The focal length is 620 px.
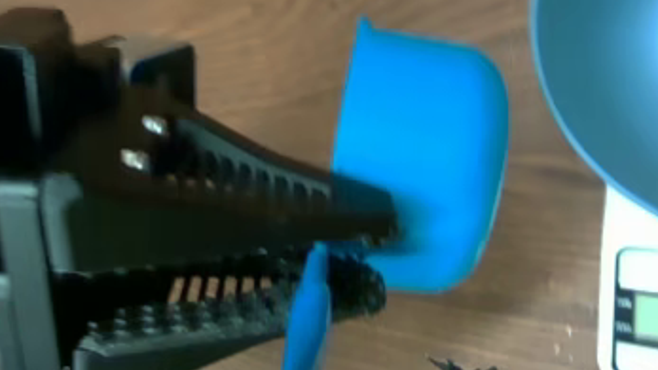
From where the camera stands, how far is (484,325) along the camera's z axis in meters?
0.328

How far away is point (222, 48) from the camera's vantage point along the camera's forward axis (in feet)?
1.563

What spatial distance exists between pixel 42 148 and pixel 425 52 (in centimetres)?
11.2

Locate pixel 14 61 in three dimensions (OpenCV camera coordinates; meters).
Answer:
(-0.066, -0.026, 0.122)

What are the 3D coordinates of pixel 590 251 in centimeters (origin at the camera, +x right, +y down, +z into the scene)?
(12.2, 3.1, 30.4)

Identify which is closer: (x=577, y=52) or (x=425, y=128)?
(x=425, y=128)

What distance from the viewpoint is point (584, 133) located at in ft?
0.722

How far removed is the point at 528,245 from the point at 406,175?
0.175m

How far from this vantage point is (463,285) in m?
0.338

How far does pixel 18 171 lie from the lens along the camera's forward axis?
11.8 centimetres

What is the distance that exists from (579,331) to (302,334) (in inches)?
8.60

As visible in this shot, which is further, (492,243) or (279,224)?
(492,243)

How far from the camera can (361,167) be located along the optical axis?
0.553 ft

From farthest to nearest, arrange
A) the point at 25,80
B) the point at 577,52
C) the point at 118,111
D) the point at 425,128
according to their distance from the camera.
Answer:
the point at 577,52, the point at 425,128, the point at 118,111, the point at 25,80

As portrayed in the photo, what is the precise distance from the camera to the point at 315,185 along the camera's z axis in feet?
0.509

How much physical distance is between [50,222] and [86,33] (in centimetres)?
55.2

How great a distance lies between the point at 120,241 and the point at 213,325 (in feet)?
0.110

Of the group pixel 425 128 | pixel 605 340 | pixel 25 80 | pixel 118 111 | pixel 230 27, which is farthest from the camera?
pixel 230 27

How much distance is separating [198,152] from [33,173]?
0.049 m

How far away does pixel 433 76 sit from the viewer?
0.178 m

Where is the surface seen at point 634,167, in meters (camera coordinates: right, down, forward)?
(0.103, -0.006, 0.221)

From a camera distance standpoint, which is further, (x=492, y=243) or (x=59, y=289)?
(x=492, y=243)

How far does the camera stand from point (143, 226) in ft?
0.401
